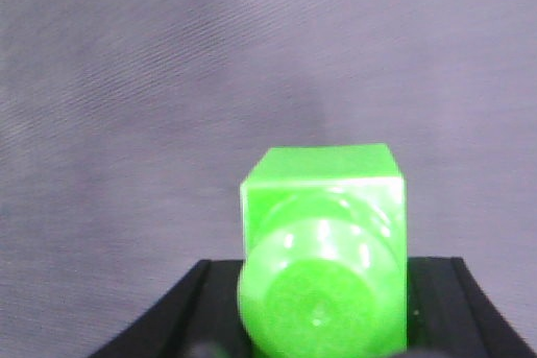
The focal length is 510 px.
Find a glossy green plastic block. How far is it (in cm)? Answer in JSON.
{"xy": [323, 280], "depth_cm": 8.8}
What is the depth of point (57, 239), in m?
0.187
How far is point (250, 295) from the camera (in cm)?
8.7
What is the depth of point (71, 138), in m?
0.187
